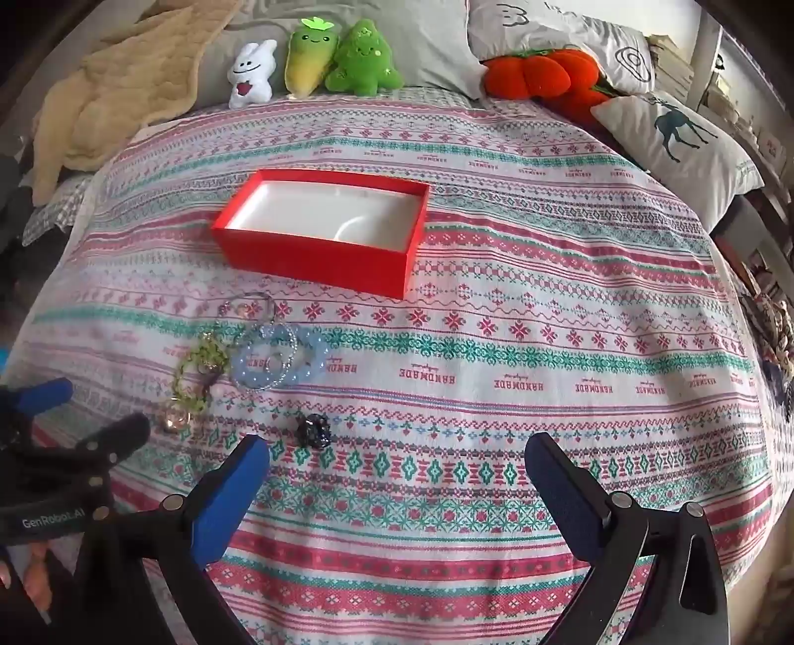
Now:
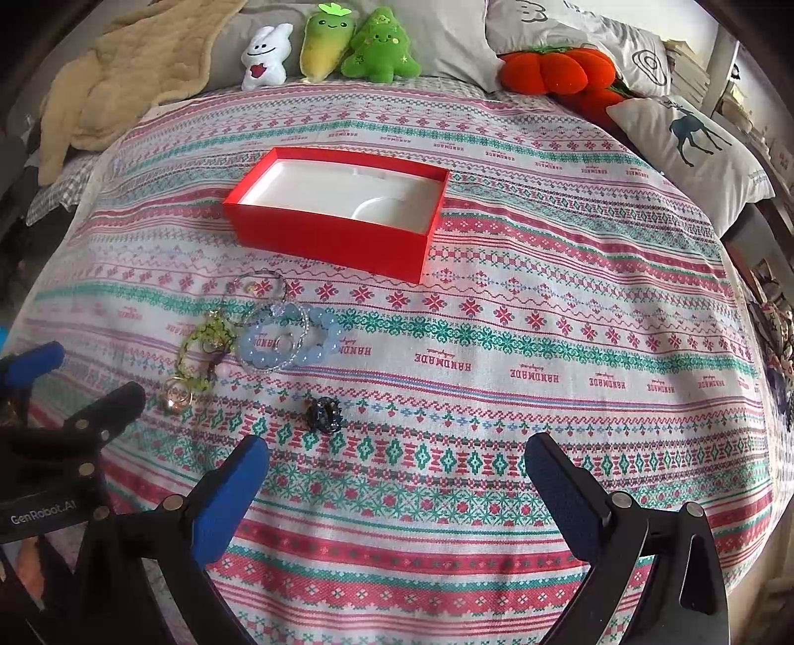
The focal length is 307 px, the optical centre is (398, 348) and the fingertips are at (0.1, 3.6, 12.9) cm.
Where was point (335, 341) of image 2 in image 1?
[322, 359]
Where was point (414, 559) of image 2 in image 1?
[404, 566]
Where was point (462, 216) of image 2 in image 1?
[444, 229]
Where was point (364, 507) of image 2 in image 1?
[354, 518]
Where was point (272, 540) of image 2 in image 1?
[269, 550]
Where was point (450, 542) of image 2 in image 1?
[439, 549]
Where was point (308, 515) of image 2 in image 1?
[301, 526]
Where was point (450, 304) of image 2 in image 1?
[434, 318]
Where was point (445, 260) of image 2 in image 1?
[428, 274]
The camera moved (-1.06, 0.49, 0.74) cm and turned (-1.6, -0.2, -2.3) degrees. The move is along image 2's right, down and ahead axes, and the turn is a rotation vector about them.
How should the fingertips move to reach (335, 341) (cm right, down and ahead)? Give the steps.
Same point in image 1: (322, 359)
Lens distortion: small
Without the rotation = (322, 359) rotated by (1.6, 0.2, 2.3) degrees = (323, 347)
Parallax in x = 323 − 335 = -12 px
Pixels from centre = 323 − 398 = -75 px
Depth = (focal length × move right − pixels from centre × move ahead) / parallax = (307 × (-1.06) − (-75) × 0.74) / (-12) = (-325.42 − (-55.5)) / (-12) = -269.92 / (-12) = 22.5 cm
Right of the camera = (x − centre x) × depth / focal length = (335 − 398) × 22.5 / 307 = -4.6 cm
Down from the camera = (y − centre y) × depth / focal length = (341 − 348) × 22.5 / 307 = -0.5 cm
Offset = (right, down, depth) − fingertips = (-4.6, -0.5, 22.5) − (0.1, 3.6, 12.9) = (-4.7, -4.1, 9.6) cm
Between the fingers? no
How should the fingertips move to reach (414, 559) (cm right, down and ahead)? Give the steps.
Same point in image 1: (404, 566)
Lens distortion: too large to triangulate
Estimated depth ≈ 14.9 cm
Right of the camera ≈ 0.9 cm
Down from the camera ≈ 12.4 cm
Offset = (right, down, depth) − fingertips = (0.9, 12.4, 14.9) − (0.1, 3.6, 12.9) = (0.8, 8.8, 2.0) cm
Between the fingers? no
